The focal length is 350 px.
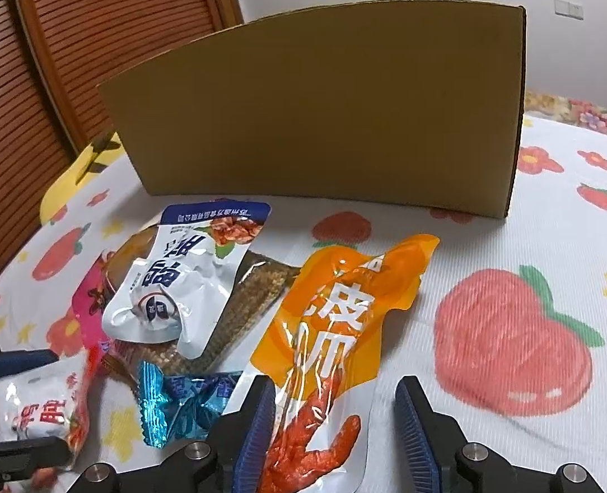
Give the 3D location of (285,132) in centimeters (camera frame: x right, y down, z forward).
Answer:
(-1.1, -7.0, 20.2)

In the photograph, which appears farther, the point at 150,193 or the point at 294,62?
the point at 150,193

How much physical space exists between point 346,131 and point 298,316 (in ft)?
0.353

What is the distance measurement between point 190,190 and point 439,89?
210 mm

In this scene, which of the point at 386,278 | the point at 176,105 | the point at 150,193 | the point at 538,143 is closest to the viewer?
the point at 386,278

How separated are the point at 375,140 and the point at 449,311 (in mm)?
100

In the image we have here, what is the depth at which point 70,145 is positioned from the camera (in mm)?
736

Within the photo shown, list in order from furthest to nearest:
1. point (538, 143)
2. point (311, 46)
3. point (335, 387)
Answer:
point (538, 143), point (311, 46), point (335, 387)

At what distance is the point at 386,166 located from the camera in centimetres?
19.1

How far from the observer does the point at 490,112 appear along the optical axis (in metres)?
0.140

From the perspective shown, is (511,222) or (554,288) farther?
(511,222)

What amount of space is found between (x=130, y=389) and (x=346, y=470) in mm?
116

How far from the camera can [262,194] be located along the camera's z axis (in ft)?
0.816

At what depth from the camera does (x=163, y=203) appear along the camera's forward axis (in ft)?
0.951

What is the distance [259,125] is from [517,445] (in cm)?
21.2

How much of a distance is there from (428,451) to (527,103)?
1.282 m

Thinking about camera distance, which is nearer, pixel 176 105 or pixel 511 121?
pixel 511 121

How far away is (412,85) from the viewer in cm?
15.0

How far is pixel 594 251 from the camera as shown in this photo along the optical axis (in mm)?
144

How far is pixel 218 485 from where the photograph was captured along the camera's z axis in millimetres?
63

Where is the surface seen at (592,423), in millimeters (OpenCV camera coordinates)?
(109, 63, 83)

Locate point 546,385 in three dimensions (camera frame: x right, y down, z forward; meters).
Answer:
(0.095, 0.051, 0.102)

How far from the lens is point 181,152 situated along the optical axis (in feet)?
0.824
